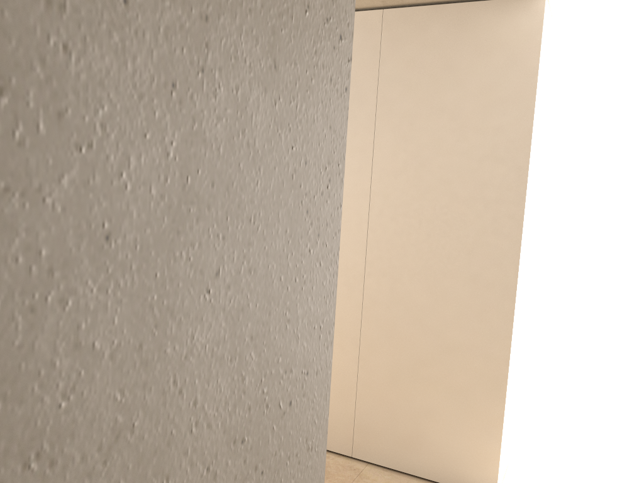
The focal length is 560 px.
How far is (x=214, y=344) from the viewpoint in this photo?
35 cm

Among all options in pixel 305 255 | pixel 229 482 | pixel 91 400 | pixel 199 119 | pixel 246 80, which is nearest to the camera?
pixel 91 400

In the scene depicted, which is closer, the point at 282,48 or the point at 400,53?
the point at 282,48

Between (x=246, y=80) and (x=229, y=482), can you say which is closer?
(x=246, y=80)

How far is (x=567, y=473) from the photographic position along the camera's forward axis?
317cm

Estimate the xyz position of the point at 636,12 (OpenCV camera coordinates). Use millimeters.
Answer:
(1567, -1141, 2777)

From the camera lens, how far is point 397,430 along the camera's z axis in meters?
3.05

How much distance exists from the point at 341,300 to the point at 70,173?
2.94 meters

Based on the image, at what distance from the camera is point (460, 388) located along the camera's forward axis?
288 centimetres

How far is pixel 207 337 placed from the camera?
0.34 meters

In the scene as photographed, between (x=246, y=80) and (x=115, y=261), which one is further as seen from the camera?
(x=246, y=80)

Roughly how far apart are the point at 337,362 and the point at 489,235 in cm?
112

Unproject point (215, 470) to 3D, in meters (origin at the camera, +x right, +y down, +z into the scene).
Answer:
(-0.07, 0.15, 0.36)

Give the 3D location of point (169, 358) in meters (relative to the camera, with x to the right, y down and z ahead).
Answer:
(-0.09, 0.07, 0.31)

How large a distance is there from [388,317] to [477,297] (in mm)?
493

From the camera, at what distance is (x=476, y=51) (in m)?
2.73

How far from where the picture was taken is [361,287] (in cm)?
309

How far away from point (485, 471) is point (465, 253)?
1.13 meters

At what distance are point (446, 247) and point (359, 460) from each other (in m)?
1.33

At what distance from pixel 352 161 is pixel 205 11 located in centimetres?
278

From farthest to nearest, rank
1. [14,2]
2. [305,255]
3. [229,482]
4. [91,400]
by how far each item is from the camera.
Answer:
[305,255] > [229,482] > [91,400] > [14,2]

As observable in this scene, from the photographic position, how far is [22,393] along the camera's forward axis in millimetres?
231

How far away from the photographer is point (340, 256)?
313cm
